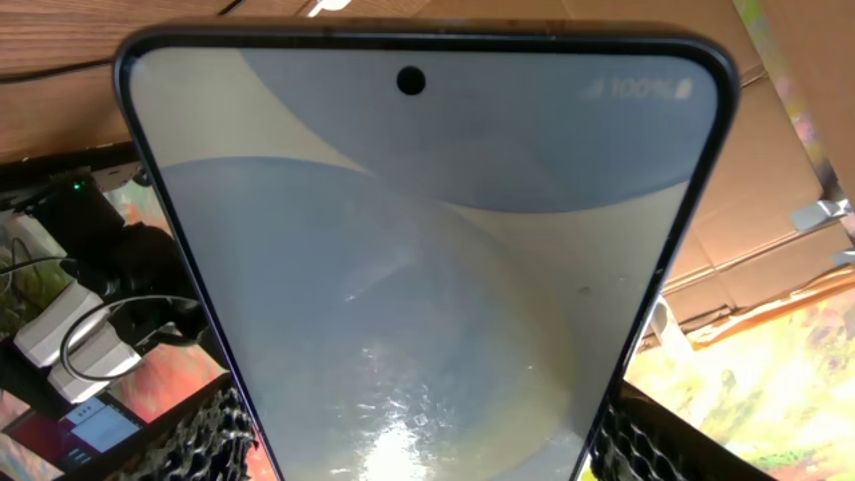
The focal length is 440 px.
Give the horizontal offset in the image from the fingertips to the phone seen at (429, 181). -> right 0.1cm
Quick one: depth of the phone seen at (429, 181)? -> 5.9cm
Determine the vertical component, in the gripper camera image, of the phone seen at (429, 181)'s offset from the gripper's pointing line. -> up 5.4cm
